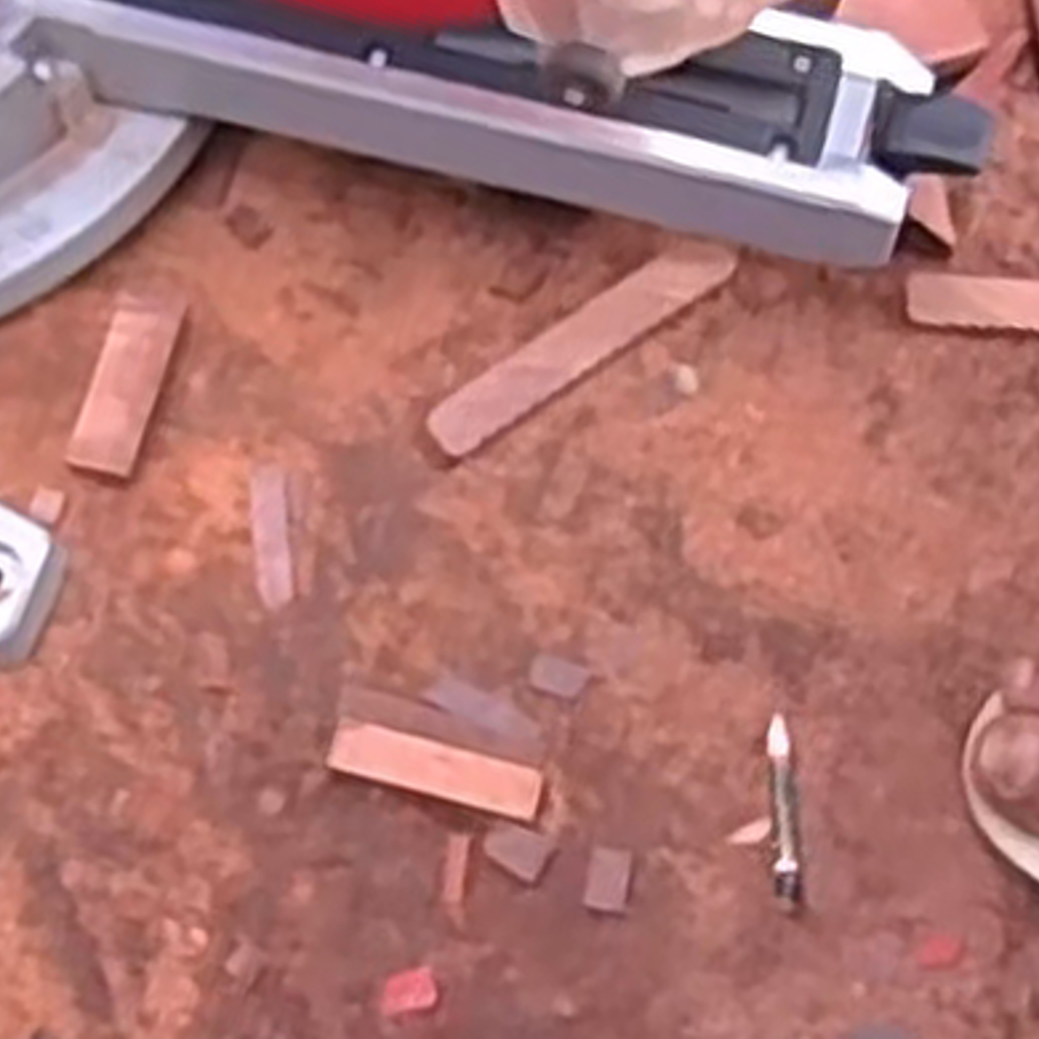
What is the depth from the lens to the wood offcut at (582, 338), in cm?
66.3
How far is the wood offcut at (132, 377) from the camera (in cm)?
64.4
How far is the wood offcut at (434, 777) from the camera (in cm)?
60.2
